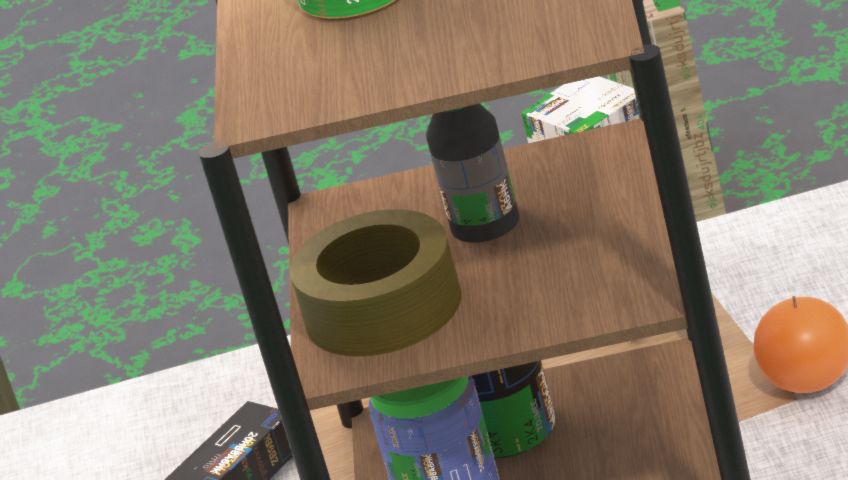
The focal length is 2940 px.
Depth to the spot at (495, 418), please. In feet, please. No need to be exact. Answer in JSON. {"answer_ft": 7}
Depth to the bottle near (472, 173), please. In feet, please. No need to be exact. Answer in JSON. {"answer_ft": 7}
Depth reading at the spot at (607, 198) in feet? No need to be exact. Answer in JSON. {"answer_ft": 7}
